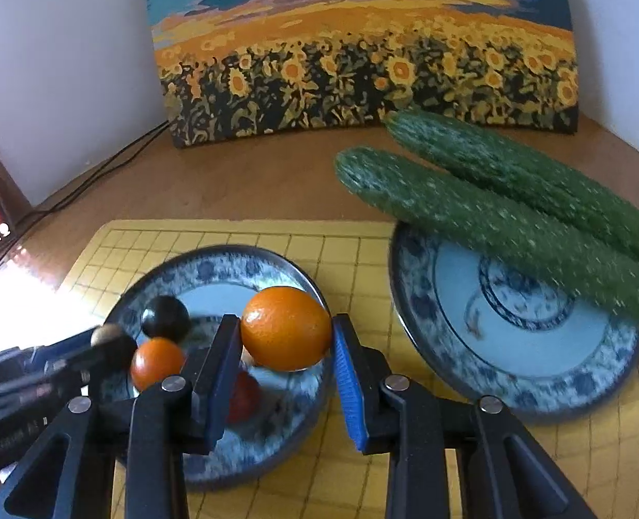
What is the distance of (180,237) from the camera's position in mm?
235

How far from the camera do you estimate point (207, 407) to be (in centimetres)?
7.1

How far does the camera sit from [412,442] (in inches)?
2.30

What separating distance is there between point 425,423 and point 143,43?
19.41 inches

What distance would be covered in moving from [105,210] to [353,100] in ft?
0.966

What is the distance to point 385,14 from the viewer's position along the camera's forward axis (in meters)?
0.236

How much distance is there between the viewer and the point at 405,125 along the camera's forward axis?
0.641 feet

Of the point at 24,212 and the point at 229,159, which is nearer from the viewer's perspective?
the point at 229,159

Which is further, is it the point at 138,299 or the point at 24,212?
the point at 24,212

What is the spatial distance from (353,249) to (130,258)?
0.179 metres

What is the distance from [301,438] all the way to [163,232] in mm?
200

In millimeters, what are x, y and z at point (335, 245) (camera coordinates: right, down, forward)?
(10, -9, 206)

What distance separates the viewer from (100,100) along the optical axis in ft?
1.094

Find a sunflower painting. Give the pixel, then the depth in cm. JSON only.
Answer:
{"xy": [360, 24], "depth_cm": 24.6}

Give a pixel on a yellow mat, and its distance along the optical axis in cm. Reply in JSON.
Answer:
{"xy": [352, 497], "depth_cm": 11.0}

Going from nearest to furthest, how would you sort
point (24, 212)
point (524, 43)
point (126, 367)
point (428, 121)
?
1. point (126, 367)
2. point (428, 121)
3. point (524, 43)
4. point (24, 212)

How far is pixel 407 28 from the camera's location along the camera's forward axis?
0.790 ft

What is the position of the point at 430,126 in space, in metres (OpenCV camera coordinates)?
(0.073, -0.084, 0.183)

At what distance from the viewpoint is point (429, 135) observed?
0.184 metres
